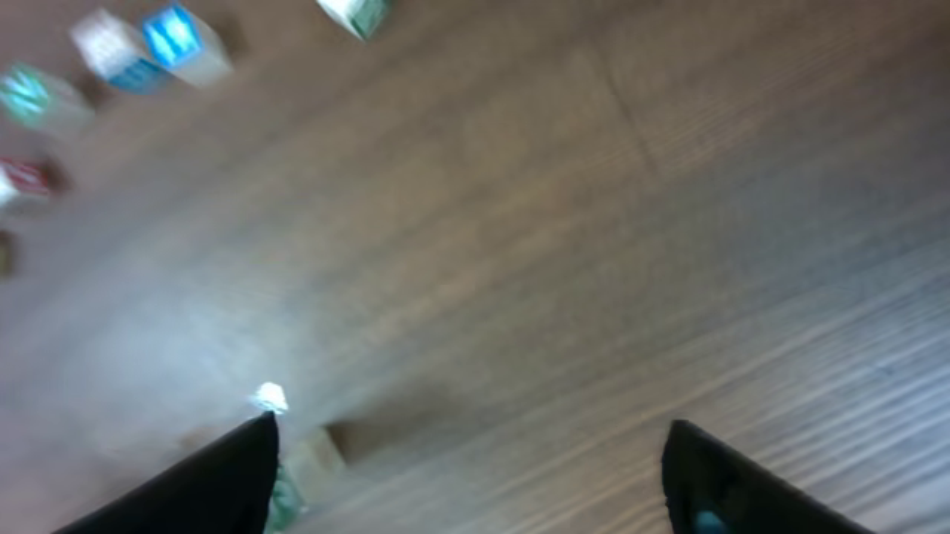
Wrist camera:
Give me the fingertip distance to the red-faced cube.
approximately 40.1 cm
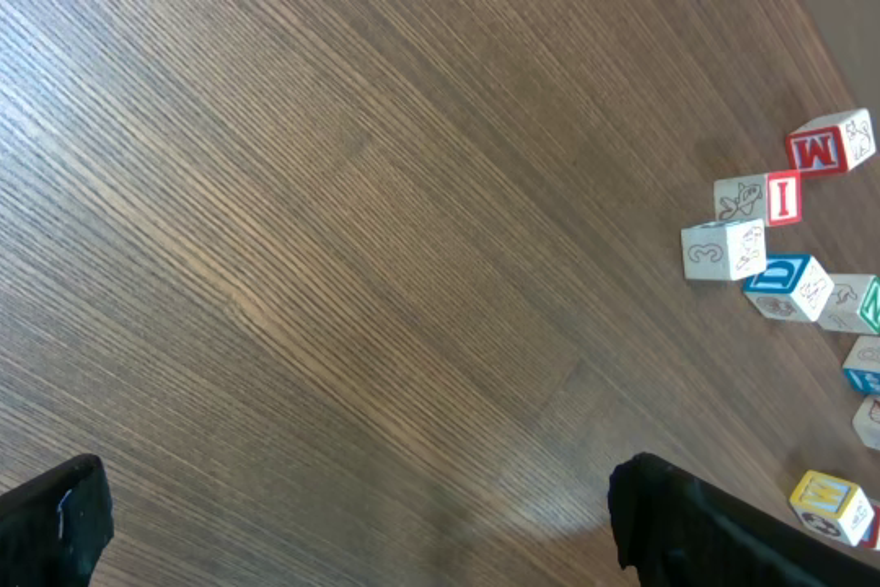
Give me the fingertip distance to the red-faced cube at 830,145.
approximately 38.4 cm
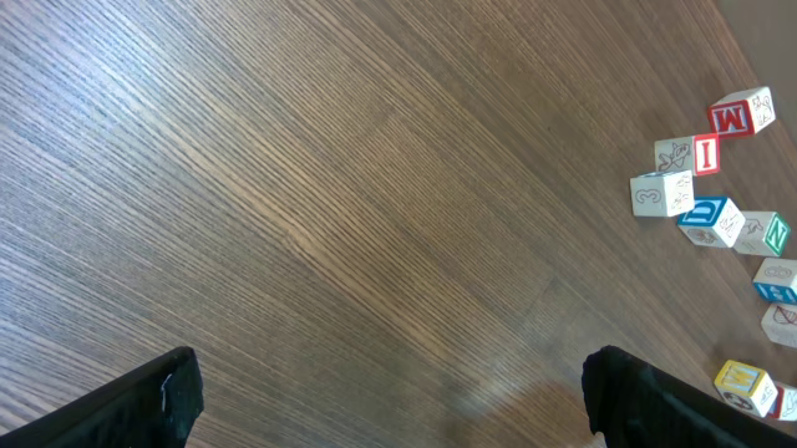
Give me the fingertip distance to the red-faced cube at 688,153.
approximately 31.2 cm
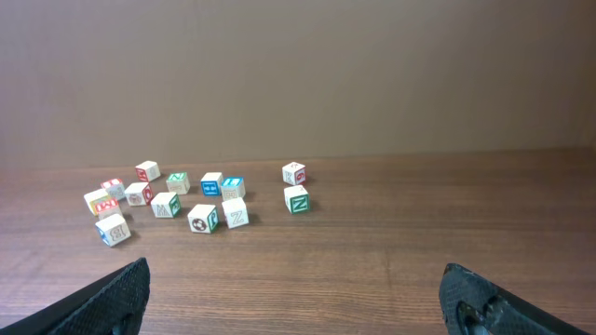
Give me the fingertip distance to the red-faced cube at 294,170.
approximately 42.9 cm
